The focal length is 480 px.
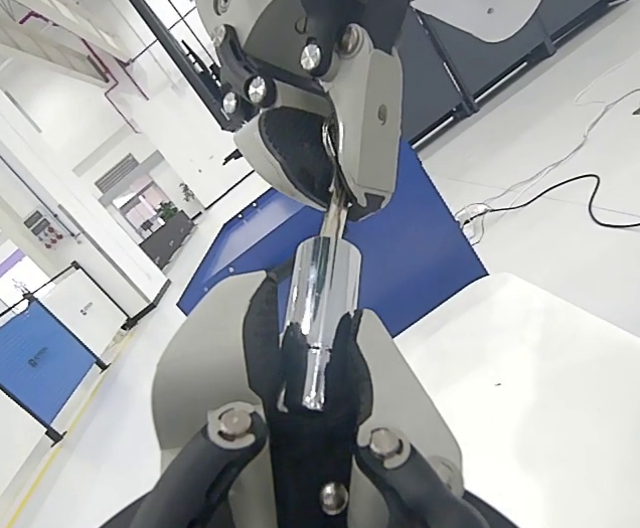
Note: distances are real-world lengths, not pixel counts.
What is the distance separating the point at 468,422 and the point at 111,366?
5509 mm

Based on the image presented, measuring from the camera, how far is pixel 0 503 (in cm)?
322.8

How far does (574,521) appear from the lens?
301mm

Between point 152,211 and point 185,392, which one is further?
point 152,211

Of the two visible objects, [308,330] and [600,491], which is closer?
[308,330]

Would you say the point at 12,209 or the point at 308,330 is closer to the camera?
the point at 308,330

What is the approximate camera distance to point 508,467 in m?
0.372

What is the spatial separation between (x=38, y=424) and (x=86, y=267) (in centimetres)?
251.0

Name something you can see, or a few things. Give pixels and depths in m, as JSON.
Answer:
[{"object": "shiny chrome padlock", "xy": [318, 307], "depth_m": 0.126}]

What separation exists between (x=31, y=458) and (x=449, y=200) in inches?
152.86

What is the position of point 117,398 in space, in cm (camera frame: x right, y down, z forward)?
(-175.7, 115.8, 402.0)

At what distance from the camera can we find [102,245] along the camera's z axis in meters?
5.964

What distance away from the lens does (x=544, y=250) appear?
1818 millimetres

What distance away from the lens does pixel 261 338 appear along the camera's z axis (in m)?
0.118

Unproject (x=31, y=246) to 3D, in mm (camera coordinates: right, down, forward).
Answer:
(-3354, -207, 5551)

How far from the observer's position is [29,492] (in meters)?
3.366

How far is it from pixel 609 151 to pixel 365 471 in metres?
2.443

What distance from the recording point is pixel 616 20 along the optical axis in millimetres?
3783
